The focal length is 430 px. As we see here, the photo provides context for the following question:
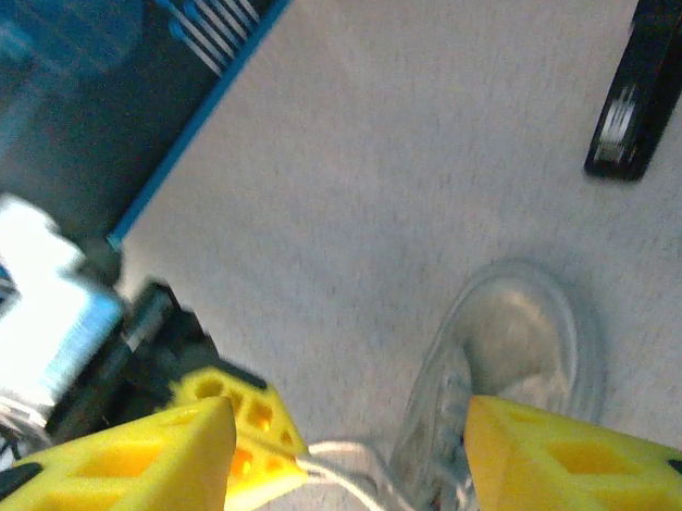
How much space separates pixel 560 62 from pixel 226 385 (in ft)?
1.200

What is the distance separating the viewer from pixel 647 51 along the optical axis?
0.891 feet

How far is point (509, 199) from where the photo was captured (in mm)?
331

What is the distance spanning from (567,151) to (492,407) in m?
0.300

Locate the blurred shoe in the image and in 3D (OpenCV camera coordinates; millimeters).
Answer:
[521, 343], at (107, 52, 249)

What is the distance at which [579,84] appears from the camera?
33.9cm

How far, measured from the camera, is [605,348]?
0.257 metres

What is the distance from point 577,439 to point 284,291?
36.1 cm

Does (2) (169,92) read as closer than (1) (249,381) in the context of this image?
No

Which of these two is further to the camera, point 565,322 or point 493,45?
point 493,45

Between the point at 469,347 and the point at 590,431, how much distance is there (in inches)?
7.74

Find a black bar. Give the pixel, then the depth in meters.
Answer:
(635,86), 0.271 meters

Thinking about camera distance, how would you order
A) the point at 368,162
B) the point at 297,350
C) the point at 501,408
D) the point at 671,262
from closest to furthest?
the point at 501,408
the point at 671,262
the point at 297,350
the point at 368,162

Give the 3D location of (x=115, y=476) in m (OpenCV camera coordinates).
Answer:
(-0.039, 0.038, 0.073)

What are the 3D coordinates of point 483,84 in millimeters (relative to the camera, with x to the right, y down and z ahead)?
(132, -158, 392)

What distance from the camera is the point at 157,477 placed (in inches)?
2.40

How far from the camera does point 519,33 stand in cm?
39.3

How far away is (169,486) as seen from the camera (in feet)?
0.206

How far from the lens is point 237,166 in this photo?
0.551 metres
